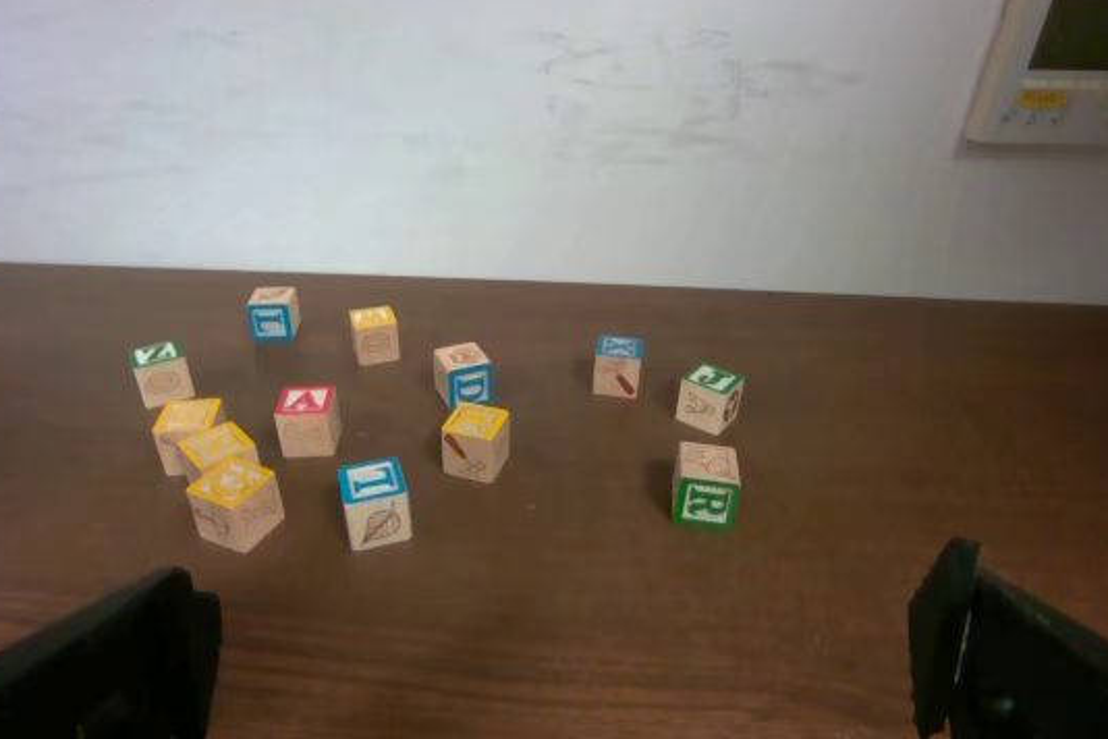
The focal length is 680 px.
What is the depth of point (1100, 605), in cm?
31.2
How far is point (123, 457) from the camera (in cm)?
38.9
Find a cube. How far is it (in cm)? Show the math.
Location: (372, 480)
Opposite edges: (368, 460), (383, 544)
Span in the image = √((383 - 368)² + (544 - 460)²) = 85 px
Physical span ≈ 4.2 cm
Distance = focal length · physical span / span in the image = 680 · 4.2 / 85 = 33.6 cm
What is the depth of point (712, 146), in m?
0.556
